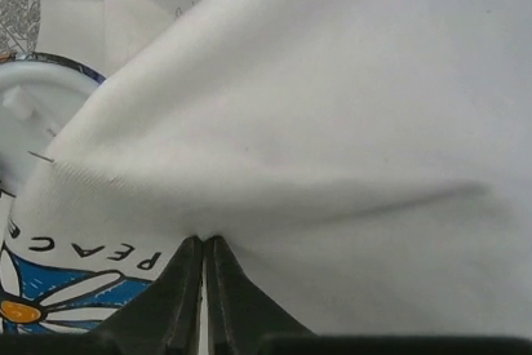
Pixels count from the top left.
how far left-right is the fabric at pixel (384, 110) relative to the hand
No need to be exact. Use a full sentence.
The lateral move that lines the hand up with the fabric at pixel (384, 110) is 0.07 metres right.
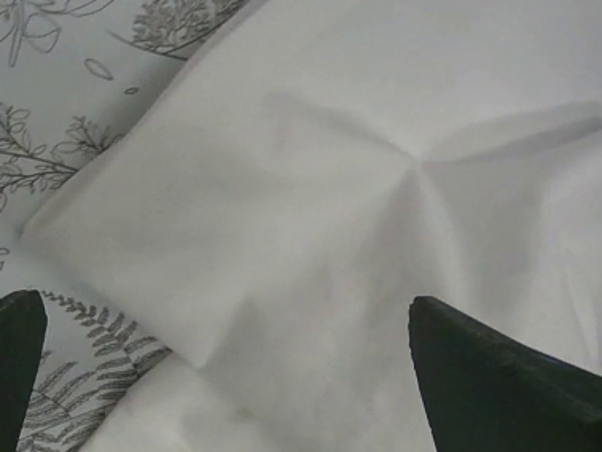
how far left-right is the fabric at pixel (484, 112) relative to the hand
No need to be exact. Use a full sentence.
The lateral move that lines the hand up with the fabric at pixel (484, 112) is 0.10 metres right.
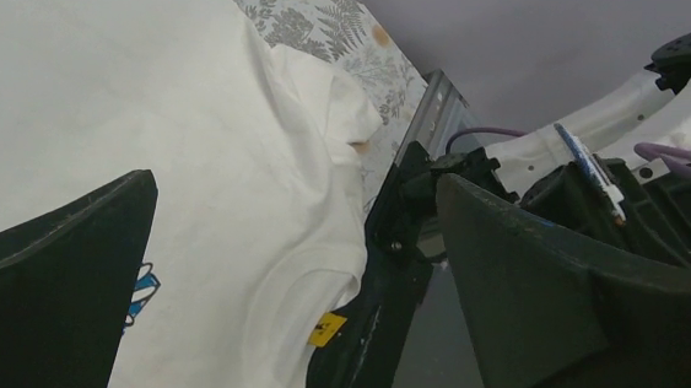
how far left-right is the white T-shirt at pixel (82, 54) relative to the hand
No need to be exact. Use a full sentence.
The lateral move that lines the hand up with the white T-shirt at pixel (82, 54) is 0.20 metres left.
